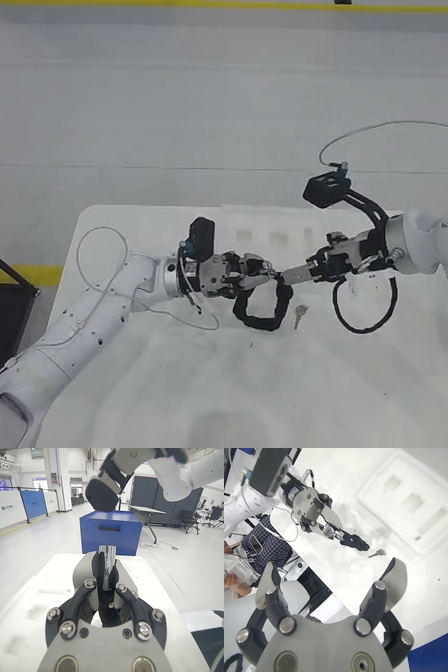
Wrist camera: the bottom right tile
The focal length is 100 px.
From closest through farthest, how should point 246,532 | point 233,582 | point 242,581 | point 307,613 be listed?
point 307,613 < point 233,582 < point 242,581 < point 246,532

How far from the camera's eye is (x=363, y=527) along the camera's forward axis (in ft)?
1.350

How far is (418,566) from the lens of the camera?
37.0 cm

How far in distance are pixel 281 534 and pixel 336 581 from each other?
423 millimetres

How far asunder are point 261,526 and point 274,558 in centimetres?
26.6

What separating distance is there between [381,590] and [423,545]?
0.355m

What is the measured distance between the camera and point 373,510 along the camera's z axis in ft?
1.159

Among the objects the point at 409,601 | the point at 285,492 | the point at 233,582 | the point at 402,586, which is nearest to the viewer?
the point at 402,586

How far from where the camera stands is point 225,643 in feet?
0.624

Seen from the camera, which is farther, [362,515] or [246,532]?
[246,532]

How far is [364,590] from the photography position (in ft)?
1.508

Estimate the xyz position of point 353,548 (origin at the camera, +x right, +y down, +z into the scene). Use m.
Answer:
(0.072, -0.048, 0.443)

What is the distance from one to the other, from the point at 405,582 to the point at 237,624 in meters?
0.385

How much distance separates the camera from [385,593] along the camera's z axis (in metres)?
0.082

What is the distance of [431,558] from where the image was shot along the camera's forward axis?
35.2cm

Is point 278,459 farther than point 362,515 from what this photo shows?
No

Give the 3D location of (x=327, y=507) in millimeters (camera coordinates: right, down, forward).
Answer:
(-18, -103, 192)

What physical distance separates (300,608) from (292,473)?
0.521 meters

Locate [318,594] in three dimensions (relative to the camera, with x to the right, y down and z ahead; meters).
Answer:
(-0.165, 0.313, 0.915)

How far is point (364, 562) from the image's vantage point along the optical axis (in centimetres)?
43.7

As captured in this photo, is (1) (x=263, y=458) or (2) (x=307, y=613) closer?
(1) (x=263, y=458)

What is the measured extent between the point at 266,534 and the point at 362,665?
0.893 m

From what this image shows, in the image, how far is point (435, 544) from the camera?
0.312 meters
